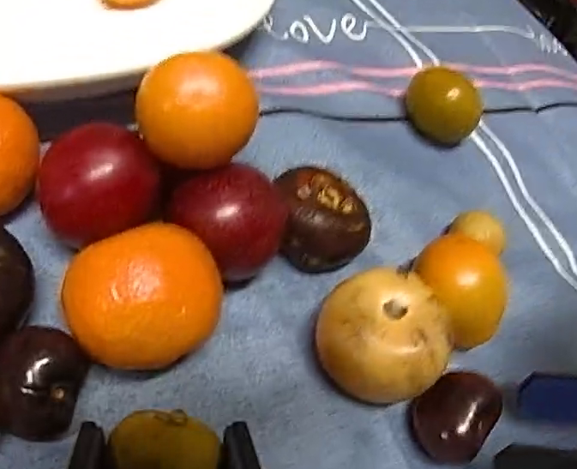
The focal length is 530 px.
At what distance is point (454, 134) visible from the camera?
260mm

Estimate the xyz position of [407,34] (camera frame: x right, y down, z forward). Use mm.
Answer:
(81, -126, 314)

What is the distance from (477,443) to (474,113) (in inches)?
6.44

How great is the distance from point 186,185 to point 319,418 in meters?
0.086

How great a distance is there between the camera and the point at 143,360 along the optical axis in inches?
5.23

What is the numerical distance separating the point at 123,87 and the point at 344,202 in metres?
0.093

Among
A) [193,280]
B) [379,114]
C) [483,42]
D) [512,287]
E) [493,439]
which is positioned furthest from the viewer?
[483,42]

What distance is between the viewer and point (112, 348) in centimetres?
12.9

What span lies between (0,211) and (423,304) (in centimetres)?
14.3

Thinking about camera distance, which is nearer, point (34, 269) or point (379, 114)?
point (34, 269)

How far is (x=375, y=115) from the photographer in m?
0.262

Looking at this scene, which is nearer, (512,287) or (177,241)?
(177,241)

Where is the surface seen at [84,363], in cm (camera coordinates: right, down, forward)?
(-5.6, 3.5, 13.4)

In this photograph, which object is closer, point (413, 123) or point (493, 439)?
point (493, 439)

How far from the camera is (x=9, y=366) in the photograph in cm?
12.1

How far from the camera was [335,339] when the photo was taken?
16.2 cm

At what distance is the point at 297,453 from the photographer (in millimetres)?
156

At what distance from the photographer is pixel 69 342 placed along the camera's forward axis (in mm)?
131

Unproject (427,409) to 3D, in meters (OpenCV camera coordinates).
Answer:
(0.048, 0.056, 0.165)

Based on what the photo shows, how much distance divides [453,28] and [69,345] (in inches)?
12.92

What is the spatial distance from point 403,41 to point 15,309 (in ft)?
0.885

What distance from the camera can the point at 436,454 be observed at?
0.160 m

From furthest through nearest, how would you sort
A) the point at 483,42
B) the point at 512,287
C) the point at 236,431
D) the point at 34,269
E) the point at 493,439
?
the point at 483,42 > the point at 512,287 > the point at 493,439 > the point at 34,269 > the point at 236,431
